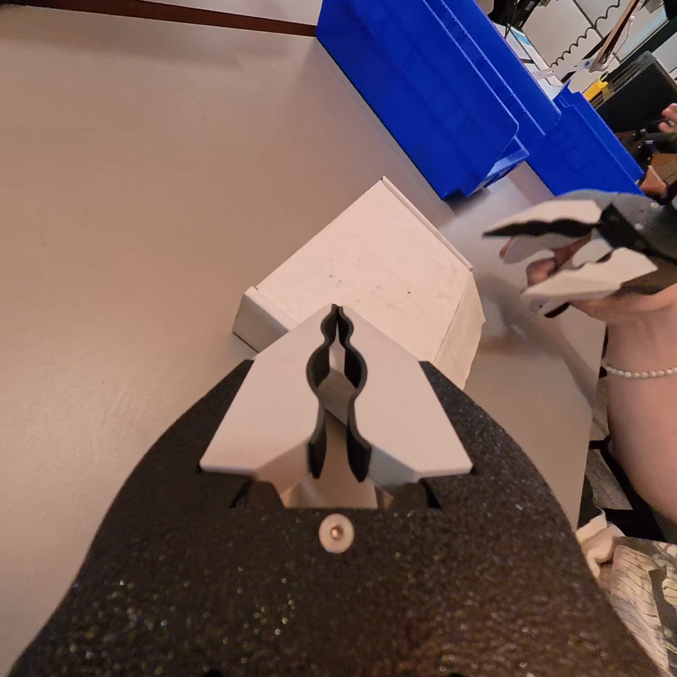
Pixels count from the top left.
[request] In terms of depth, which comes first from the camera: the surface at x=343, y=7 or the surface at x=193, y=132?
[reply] The surface at x=193, y=132.
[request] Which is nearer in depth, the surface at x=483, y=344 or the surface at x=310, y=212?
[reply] The surface at x=310, y=212.
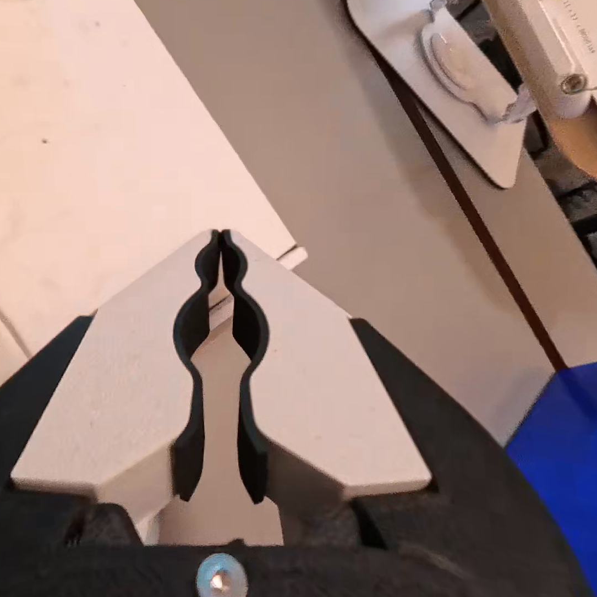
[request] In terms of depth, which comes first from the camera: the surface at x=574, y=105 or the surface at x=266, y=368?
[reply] The surface at x=266, y=368.
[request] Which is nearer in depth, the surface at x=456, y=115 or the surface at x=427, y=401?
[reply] The surface at x=427, y=401.
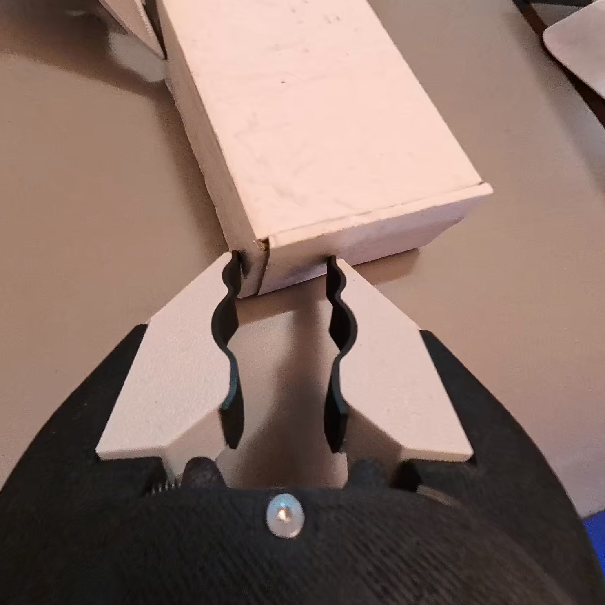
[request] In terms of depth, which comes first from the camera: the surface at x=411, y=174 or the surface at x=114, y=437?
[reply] The surface at x=114, y=437.
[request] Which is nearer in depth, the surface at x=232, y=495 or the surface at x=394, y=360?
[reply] The surface at x=232, y=495.
